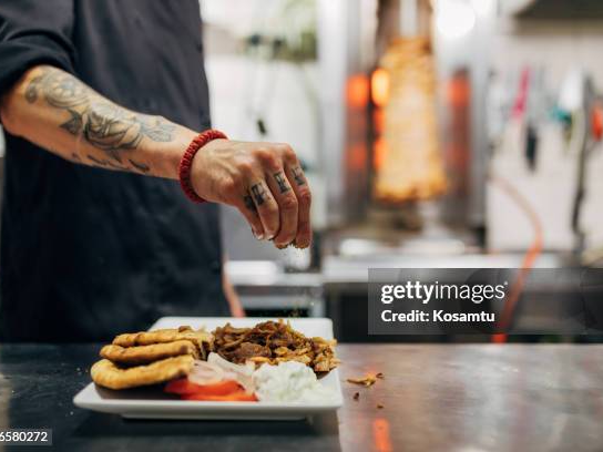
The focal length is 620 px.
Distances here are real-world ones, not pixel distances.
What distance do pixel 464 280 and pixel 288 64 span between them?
160 centimetres

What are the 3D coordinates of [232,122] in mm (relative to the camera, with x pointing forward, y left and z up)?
(2673, 298, 446)

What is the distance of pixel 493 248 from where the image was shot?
2781 millimetres

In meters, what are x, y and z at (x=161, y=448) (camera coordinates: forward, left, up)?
(0.65, 0.15, -0.23)

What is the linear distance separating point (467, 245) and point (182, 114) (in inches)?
56.6

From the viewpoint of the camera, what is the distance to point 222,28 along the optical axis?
2.64 meters

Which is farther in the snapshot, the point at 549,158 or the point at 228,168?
the point at 549,158

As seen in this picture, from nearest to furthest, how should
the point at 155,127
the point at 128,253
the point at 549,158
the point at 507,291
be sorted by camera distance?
the point at 155,127, the point at 128,253, the point at 507,291, the point at 549,158

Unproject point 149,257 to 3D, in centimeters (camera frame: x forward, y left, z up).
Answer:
(137, 33, -7)

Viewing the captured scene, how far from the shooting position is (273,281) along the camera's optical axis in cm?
219

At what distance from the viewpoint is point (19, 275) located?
1342 mm

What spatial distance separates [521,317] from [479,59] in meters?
1.02

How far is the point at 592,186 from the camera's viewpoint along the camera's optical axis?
9.21 ft

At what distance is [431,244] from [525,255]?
438mm

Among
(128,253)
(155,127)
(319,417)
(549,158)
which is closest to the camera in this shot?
(319,417)

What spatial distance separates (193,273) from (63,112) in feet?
1.76

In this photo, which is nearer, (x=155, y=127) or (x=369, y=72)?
(x=155, y=127)

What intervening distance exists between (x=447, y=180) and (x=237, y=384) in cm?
193

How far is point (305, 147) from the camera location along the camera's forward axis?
2625mm

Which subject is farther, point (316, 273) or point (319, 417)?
point (316, 273)

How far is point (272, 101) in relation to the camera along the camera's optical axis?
2.64 metres

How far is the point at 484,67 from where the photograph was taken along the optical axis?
2.44 metres

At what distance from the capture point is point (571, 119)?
8.93 ft
